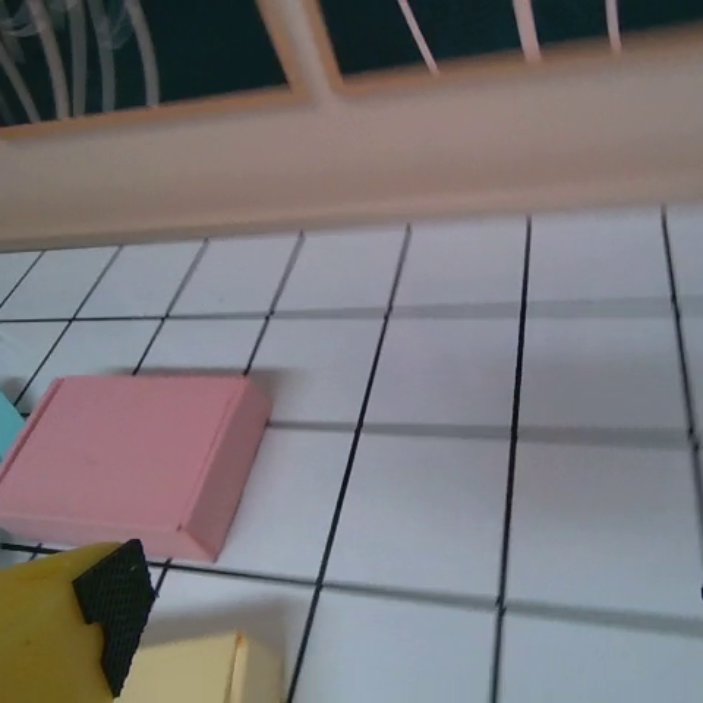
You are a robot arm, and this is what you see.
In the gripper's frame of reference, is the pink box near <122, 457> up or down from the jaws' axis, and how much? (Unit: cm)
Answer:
14 centimetres down.
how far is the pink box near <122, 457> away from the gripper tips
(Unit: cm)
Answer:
31 centimetres.
